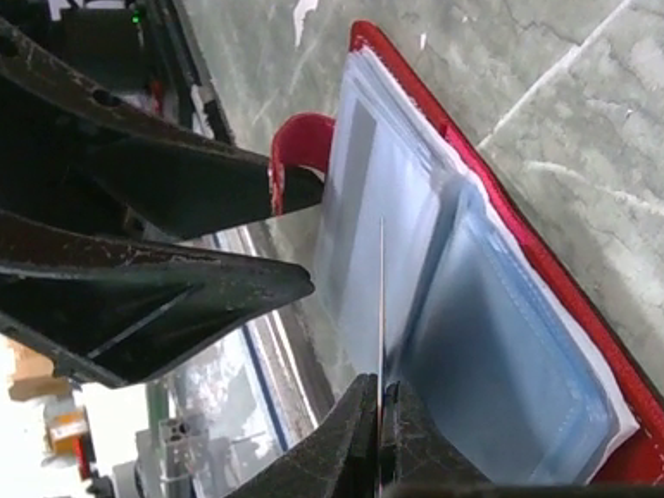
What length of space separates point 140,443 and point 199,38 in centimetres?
80.7

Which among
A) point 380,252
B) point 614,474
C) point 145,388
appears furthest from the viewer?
point 145,388

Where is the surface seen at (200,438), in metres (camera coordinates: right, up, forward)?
(-0.141, -0.207, 0.744)

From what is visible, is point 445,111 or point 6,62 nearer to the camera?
point 445,111

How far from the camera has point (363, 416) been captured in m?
0.115

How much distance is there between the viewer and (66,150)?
25.3cm

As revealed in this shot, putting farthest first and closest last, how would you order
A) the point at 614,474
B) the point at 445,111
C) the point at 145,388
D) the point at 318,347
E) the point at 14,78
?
the point at 145,388 → the point at 318,347 → the point at 14,78 → the point at 445,111 → the point at 614,474

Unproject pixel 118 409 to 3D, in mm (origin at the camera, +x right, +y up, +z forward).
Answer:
(-834, -634, 2731)

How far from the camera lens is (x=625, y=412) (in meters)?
0.115

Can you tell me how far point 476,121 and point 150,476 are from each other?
1006 millimetres

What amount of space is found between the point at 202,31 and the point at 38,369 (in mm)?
2908

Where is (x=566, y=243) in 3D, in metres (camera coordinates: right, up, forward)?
(0.049, 0.001, 0.138)

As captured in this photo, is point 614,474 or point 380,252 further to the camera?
point 380,252

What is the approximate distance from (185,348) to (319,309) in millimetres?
67

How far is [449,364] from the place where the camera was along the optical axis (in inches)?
6.83

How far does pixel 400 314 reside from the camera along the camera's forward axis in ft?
0.630

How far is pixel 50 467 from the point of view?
2856 millimetres

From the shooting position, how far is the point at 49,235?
21.0 centimetres

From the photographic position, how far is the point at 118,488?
1058 mm

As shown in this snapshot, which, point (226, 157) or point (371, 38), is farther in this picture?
point (226, 157)

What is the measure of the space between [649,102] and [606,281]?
0.035 metres

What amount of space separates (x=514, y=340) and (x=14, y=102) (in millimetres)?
185

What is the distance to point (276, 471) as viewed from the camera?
9.2 centimetres
